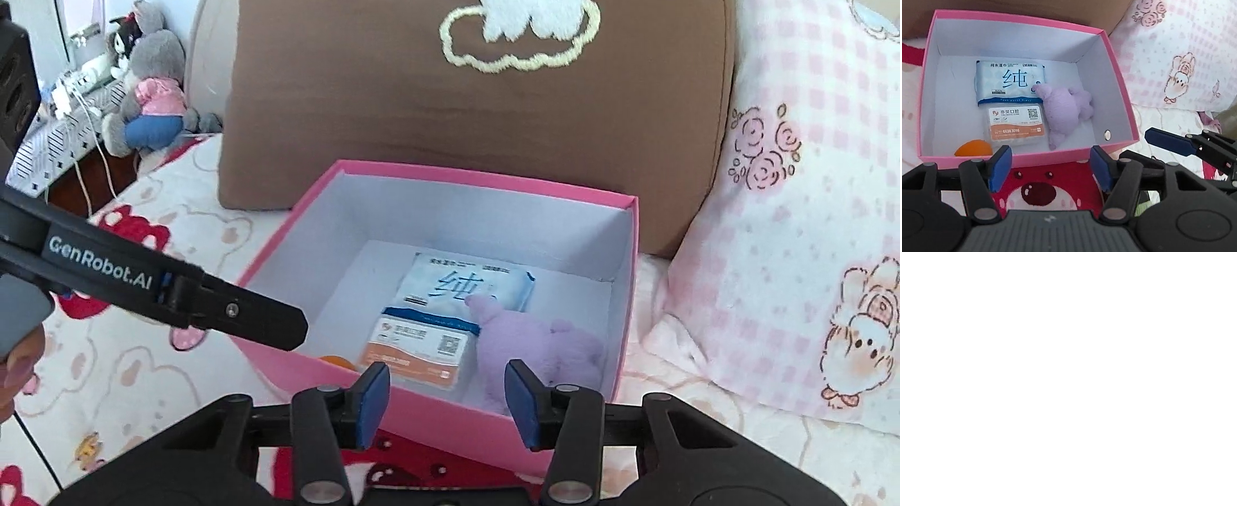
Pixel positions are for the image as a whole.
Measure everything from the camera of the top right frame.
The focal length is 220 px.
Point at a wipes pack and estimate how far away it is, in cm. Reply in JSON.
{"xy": [1011, 82], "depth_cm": 35.5}
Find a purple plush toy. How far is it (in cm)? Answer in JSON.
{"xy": [1067, 108], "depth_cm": 34.8}
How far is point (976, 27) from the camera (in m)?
0.307
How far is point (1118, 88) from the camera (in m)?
0.337
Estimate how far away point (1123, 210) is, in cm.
6.2
